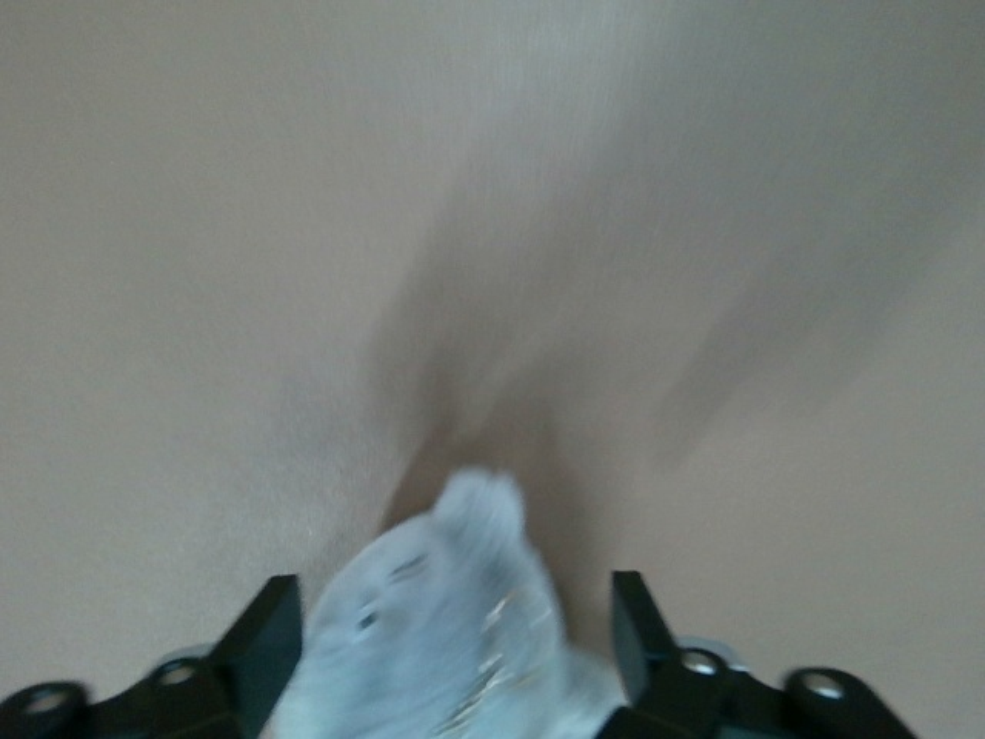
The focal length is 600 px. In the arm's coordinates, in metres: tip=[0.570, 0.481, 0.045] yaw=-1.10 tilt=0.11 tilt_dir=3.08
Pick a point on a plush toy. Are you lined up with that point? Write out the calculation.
Plush toy: at (436, 635)
Where the gripper would land: (458, 579)
Error right in the picture ≈ -0.005 m
Error up in the picture ≈ -0.013 m
Picture right, in the arm's axes = (cos(yaw), sin(yaw)) = (cos(-1.10), sin(-1.10)) = (0.454, -0.891)
Picture up, in the arm's axes = (-sin(yaw), cos(yaw)) = (0.891, 0.454)
Move = error right × picture right + error up × picture up = -0.005 × (0.454, -0.891) + (-0.013) × (0.891, 0.454) = (-0.014, -0.001) m
Goal = tip + move = (0.570, 0.481) + (-0.014, -0.001) = (0.556, 0.480) m
Distance to move = √((-0.014)² + (-0.001)²) = 0.014 m
Lined up (within 0.02 m)? 0.014 < 0.02, so yes
